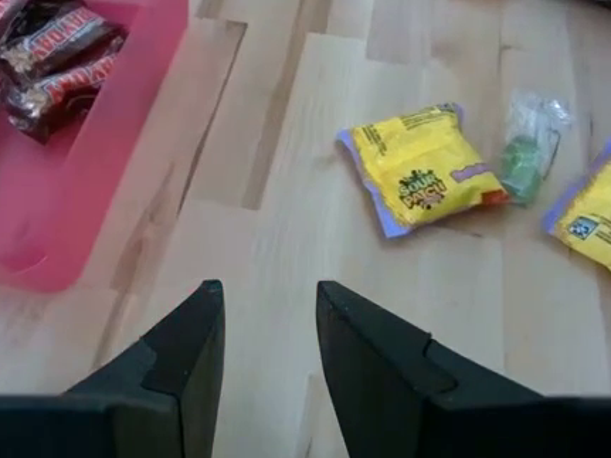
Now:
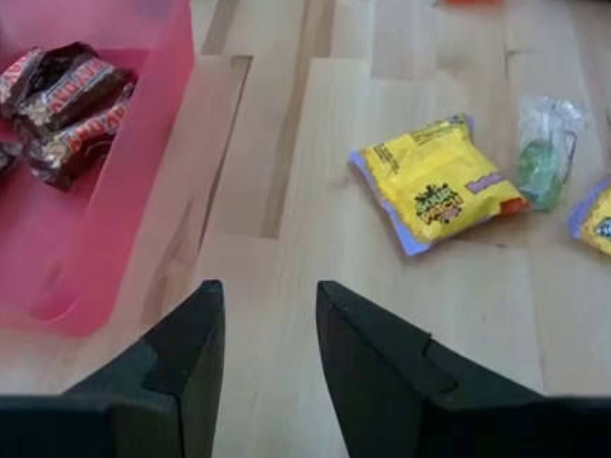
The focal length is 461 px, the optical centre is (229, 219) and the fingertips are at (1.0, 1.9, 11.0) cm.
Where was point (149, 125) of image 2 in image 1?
[136, 83]
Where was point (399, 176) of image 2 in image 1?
[385, 158]
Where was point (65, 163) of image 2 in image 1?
[45, 113]
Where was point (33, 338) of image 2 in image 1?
out of view
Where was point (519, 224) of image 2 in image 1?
[497, 216]
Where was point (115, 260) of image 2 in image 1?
[90, 218]
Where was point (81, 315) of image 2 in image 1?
[50, 271]
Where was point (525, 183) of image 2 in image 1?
[507, 176]
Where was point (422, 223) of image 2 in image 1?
[404, 207]
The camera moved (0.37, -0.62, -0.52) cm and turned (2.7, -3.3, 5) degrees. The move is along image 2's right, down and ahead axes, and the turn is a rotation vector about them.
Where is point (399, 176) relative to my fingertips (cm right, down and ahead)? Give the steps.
In image 1: (385, 158)
Lens distortion: small
With the camera's turn undone = (385, 158) rotated by (-2.7, 3.3, -5) degrees = (409, 164)
Disparity in y = 164 - 176 = -12 px
Pixels from centre = 164 - 219 = -55 px
Depth = (focal length * move down - pixels from centre * move ahead) / disparity = (461 * (-0.62) - (-55) * (-0.52)) / (-12) = (-285.82 - 28.6) / (-12) = -314.42 / (-12) = 26.2 cm
Right of the camera = (x - centre x) * depth / focal length = (399 - 229) * 26.2 / 461 = 9.7 cm
Down from the camera = (y - centre y) * depth / focal length = (176 - 219) * 26.2 / 461 = -2.4 cm
From the fingertips = (right, down, depth) - fingertips = (9.7, -2.4, 26.2) - (1.0, 1.9, 11.0) = (8.7, -4.3, 15.2) cm
Between the fingers? no
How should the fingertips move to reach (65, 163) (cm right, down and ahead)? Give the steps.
In image 1: (45, 113)
Lens distortion: small
With the camera's turn undone = (45, 113) rotated by (-2.7, 3.3, -5) degrees = (69, 152)
Disparity in y = 152 - 163 = -11 px
Pixels from centre = 152 - 219 = -67 px
Depth = (focal length * move down - pixels from centre * move ahead) / disparity = (461 * (-0.62) - (-67) * (-0.52)) / (-11) = (-285.82 - 34.84) / (-11) = -320.66 / (-11) = 29.2 cm
Right of the camera = (x - centre x) * depth / focal length = (65 - 229) * 29.2 / 461 = -10.4 cm
Down from the camera = (y - centre y) * depth / focal length = (163 - 219) * 29.2 / 461 = -3.5 cm
From the fingertips = (right, down, depth) - fingertips = (-10.4, -3.5, 29.2) - (1.0, 1.9, 11.0) = (-11.4, -5.4, 18.2) cm
Between the fingers? no
